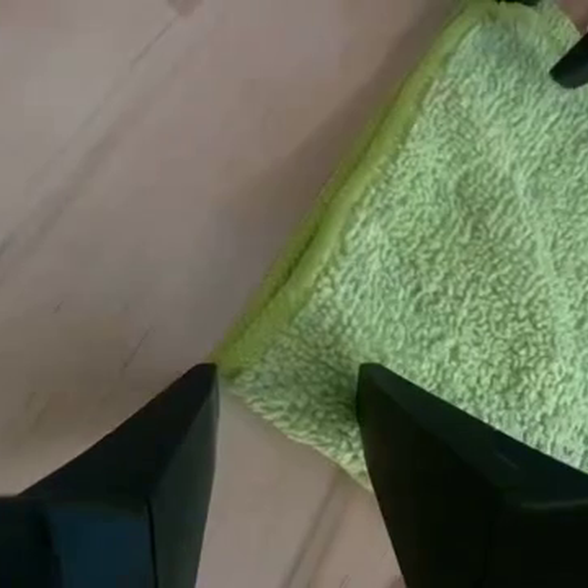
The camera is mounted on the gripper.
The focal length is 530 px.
How far the fingers are from the lime green towel near (518, 262) in millimeters?
Answer:
about 75mm
